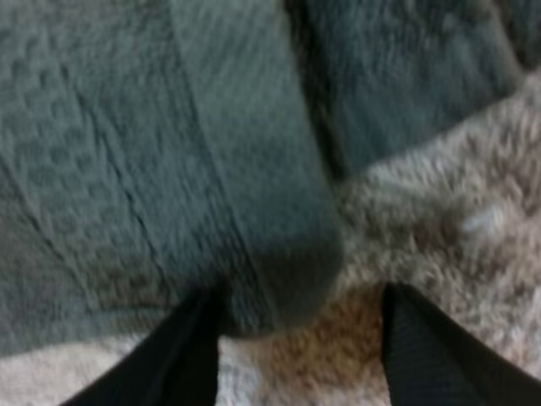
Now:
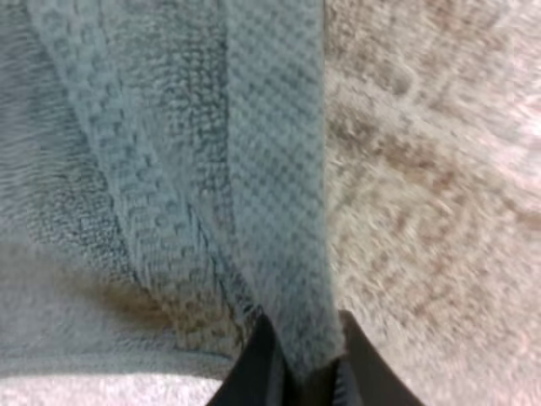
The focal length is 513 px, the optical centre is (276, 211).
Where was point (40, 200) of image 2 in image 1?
out of view
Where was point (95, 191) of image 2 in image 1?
out of view
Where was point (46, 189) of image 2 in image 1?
out of view
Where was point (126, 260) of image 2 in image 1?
out of view
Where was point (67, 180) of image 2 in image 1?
out of view
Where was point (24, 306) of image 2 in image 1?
out of view
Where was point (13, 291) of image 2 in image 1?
out of view
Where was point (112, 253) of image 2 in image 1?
out of view
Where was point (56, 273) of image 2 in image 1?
out of view
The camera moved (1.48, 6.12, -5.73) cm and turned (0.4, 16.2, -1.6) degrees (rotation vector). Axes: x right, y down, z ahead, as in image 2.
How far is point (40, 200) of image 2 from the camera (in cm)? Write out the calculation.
In image 1: out of view, so can't triangulate
Depth ≈ 15.1 cm
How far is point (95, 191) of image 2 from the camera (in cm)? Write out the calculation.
In image 1: out of view, so can't triangulate
Depth ≈ 14.9 cm
